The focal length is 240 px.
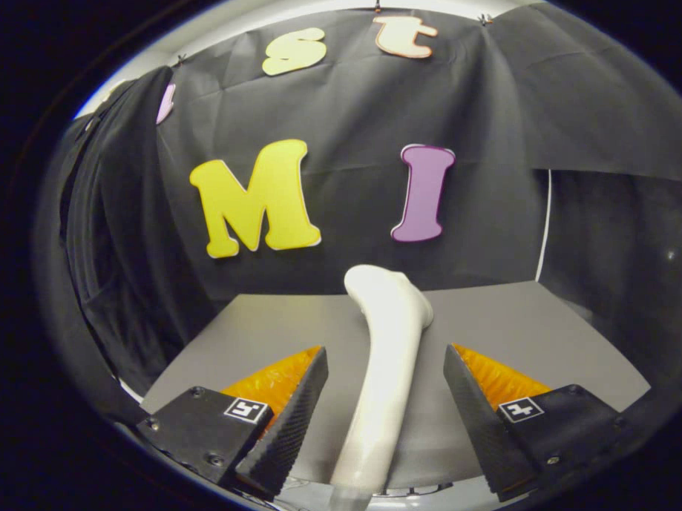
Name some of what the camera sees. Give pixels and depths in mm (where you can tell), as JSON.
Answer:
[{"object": "smooth white plastic garment steamer", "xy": [384, 371]}, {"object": "grey table", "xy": [539, 327], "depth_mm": 203}]

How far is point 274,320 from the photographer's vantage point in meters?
0.315

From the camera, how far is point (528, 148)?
0.436 metres

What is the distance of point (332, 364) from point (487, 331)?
0.178 metres

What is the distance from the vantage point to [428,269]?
0.666m

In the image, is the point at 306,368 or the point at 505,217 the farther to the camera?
the point at 505,217

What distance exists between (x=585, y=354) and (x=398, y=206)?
1.779 feet

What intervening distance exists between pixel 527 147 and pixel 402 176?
0.361m

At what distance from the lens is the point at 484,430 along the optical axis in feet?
0.183

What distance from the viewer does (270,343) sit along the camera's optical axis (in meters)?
0.267

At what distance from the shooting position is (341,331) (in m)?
0.276

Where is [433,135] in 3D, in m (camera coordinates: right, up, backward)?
(0.219, 0.358, -0.518)

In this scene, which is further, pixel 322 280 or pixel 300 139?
pixel 322 280

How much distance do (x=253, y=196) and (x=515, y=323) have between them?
0.597m

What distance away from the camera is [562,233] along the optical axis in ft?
1.439

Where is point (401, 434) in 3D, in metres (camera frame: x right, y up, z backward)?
(0.037, -0.157, -0.133)

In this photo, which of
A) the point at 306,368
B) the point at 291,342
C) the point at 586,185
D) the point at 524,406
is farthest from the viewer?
the point at 586,185

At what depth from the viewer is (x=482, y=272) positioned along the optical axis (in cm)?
63.0
